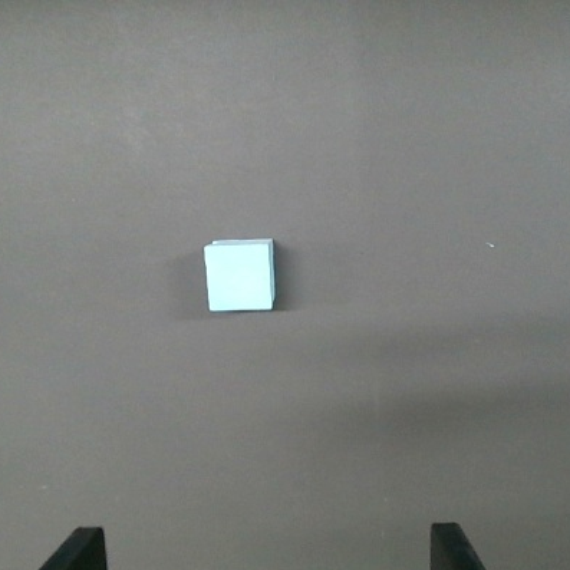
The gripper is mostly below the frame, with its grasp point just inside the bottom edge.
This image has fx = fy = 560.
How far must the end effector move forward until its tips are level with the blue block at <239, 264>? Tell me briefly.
34.8 cm forward.

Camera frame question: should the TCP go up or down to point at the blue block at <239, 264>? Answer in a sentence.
Move the hand up.

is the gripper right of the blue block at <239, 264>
Yes

